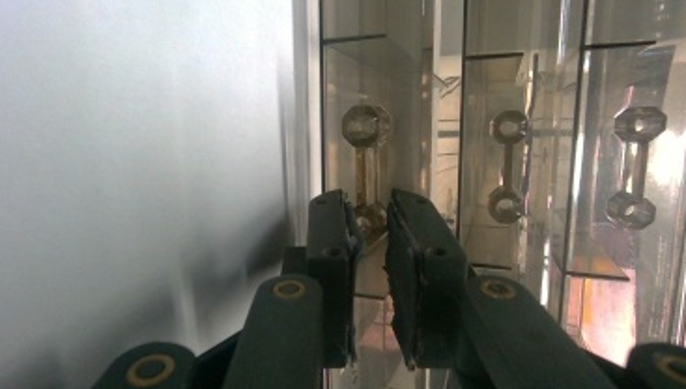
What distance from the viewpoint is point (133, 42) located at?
0.061 metres

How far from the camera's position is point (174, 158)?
7.2 cm

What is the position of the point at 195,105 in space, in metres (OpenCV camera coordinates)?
(-0.028, -0.017, 0.075)

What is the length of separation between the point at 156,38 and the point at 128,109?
1.3cm

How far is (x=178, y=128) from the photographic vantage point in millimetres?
72

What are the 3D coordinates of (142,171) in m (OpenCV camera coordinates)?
(-0.033, -0.004, 0.065)

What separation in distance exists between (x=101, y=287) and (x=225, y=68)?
0.048 metres

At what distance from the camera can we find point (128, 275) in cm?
6.5

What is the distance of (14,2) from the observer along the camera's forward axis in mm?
46

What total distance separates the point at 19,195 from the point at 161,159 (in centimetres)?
2.3

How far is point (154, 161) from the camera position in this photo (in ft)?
0.220

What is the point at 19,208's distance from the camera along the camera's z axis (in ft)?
0.157

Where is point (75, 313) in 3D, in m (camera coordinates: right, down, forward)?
(-0.039, 0.017, 0.057)

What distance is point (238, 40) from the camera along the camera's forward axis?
86mm

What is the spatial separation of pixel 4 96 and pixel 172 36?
3.0cm

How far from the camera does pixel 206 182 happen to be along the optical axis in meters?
0.081

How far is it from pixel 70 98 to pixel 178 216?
0.028 meters

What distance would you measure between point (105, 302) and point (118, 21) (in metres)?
0.042
